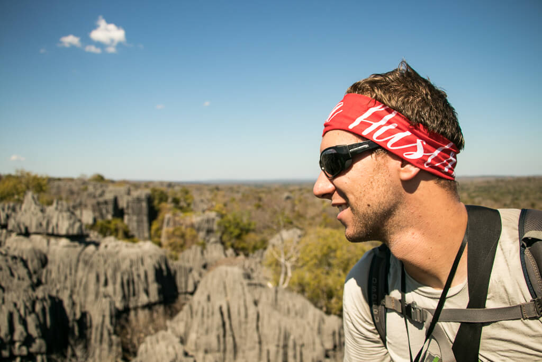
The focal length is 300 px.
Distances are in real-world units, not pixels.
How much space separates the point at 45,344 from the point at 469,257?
574 inches

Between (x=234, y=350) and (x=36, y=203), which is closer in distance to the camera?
(x=234, y=350)

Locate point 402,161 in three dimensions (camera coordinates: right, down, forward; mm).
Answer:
(477, -69, 1099)

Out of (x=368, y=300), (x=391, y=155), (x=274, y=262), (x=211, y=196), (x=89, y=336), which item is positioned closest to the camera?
(x=391, y=155)

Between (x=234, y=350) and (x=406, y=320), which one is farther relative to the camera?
(x=234, y=350)

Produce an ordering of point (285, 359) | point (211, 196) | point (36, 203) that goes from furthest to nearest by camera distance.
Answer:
point (211, 196) → point (36, 203) → point (285, 359)

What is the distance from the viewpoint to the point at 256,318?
35.1ft

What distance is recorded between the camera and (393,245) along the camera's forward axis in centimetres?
116

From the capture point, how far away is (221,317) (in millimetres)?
10547

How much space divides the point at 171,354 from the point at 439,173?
32.2ft

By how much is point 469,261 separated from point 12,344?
46.3 ft

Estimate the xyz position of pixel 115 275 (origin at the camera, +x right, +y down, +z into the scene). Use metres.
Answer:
(-7.94, 4.82, 15.49)

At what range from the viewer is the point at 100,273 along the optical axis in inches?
600

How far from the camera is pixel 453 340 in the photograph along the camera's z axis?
1098 millimetres

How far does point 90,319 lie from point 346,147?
15732 millimetres

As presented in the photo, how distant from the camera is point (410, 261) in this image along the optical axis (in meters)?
1.14

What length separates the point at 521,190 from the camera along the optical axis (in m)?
26.5

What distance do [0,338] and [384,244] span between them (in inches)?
529

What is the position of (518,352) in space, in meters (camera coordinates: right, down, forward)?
(0.79, 0.55, 0.97)

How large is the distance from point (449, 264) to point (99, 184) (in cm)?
5686

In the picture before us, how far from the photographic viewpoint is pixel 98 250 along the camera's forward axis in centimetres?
1700

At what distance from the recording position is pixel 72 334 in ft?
40.7

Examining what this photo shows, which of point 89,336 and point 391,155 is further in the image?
point 89,336
